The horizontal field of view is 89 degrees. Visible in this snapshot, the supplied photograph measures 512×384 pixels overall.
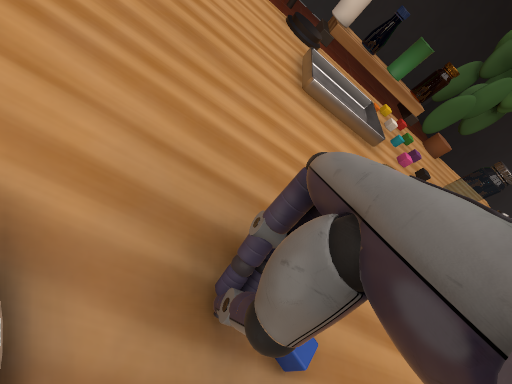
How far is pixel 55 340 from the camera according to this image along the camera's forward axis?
0.119 m

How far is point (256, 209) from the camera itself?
0.787 feet

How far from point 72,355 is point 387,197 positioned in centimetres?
15.0

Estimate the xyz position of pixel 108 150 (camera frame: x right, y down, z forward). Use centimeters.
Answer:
(-10.4, -2.9, 18.2)

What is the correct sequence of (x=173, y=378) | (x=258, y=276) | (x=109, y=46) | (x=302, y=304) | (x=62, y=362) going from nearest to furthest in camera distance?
(x=302, y=304), (x=62, y=362), (x=173, y=378), (x=258, y=276), (x=109, y=46)

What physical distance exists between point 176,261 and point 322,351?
0.442 ft

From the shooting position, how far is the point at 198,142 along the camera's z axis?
0.785ft

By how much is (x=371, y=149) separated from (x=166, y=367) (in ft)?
1.651

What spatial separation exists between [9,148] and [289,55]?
48.7 cm

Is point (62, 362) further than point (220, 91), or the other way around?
point (220, 91)

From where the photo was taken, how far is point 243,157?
0.267 meters

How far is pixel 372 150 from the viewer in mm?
519

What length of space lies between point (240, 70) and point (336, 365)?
1.157 feet

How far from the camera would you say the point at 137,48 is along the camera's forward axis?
25.6 cm

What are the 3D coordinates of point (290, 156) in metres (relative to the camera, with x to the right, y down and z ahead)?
(0.043, -0.044, 0.322)

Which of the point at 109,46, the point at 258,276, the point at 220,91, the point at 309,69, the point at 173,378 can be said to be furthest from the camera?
the point at 309,69

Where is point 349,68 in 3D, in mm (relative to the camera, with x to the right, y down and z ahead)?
(1536, -2029, 4267)

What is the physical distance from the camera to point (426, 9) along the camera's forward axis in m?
4.574

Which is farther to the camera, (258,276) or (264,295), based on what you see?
(258,276)

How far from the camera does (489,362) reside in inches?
1.71

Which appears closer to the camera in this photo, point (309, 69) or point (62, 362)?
point (62, 362)

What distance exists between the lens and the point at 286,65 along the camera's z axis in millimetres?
476

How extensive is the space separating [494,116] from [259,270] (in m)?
2.276
